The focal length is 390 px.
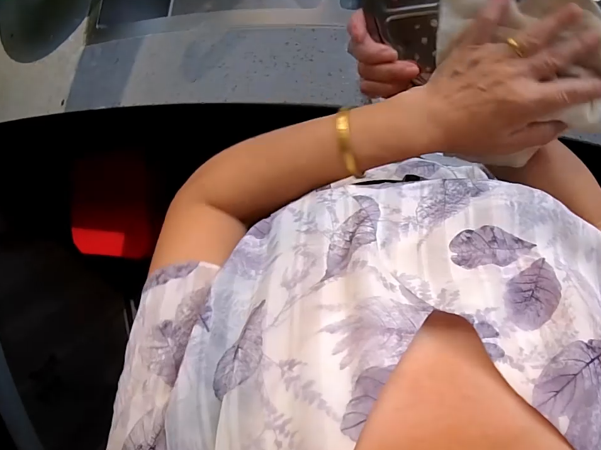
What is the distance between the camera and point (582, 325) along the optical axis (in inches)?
5.96

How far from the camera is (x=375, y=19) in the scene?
28.9cm

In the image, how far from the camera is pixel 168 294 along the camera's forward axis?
241mm

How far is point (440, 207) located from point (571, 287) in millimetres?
104

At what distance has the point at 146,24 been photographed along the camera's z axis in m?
0.518

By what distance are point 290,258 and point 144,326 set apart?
0.104m

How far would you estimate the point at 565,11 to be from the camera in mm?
204

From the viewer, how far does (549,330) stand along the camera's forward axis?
0.523 feet

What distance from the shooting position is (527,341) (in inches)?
6.35

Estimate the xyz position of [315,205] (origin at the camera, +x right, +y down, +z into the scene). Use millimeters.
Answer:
(10, -14, 265)

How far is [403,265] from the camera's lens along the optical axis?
0.696ft

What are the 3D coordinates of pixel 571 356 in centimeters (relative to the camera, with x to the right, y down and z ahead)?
(12.4, 6.2, 14.2)

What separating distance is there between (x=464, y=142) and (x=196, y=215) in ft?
0.688

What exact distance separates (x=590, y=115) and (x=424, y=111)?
0.130m

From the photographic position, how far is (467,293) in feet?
0.589

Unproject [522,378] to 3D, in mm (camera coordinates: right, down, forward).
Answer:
(99, 71, 147)

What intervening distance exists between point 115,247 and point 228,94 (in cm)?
64.7
